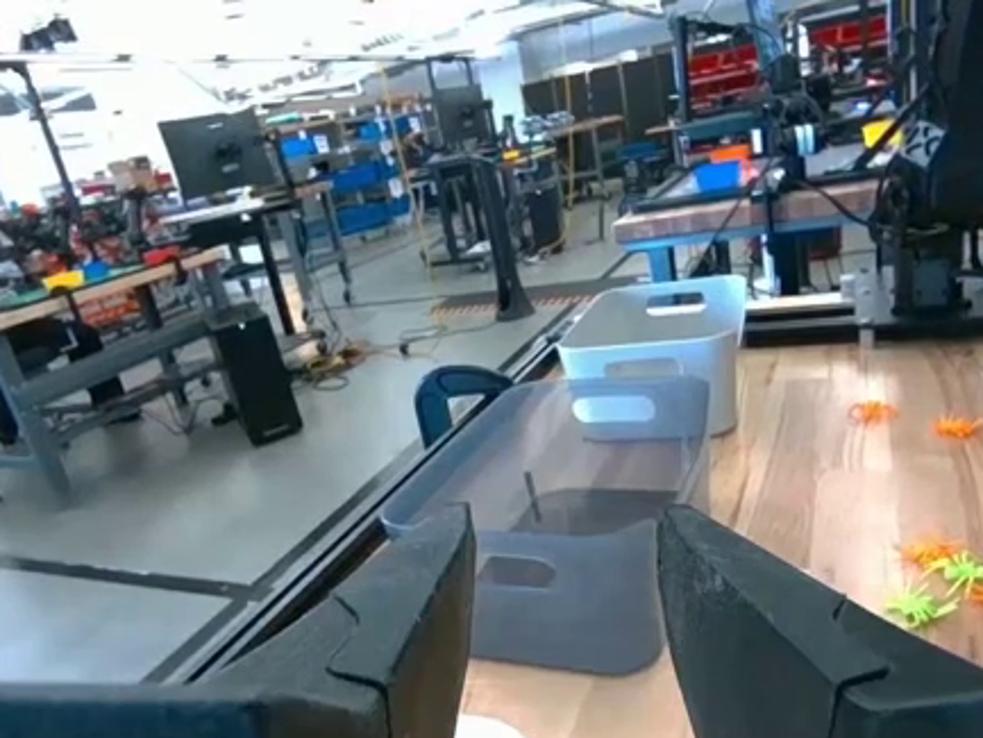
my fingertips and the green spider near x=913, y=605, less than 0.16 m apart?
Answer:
No.
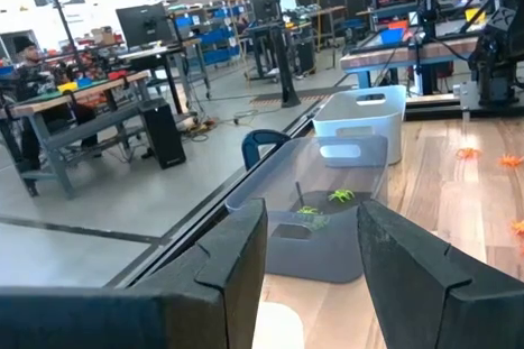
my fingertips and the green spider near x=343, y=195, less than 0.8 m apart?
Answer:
Yes.
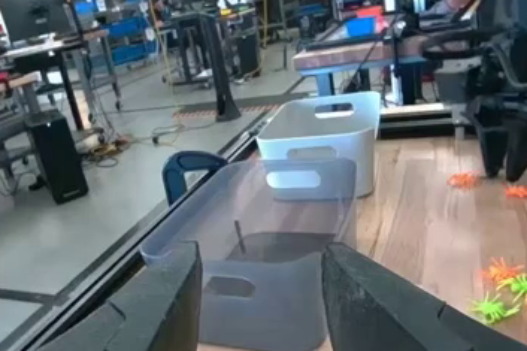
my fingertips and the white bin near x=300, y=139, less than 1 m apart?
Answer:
Yes.
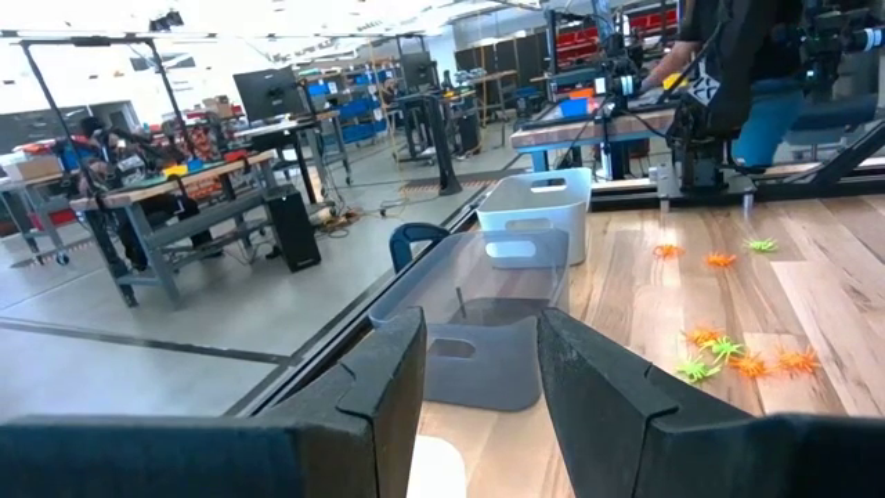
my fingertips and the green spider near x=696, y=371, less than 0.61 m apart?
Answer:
Yes.
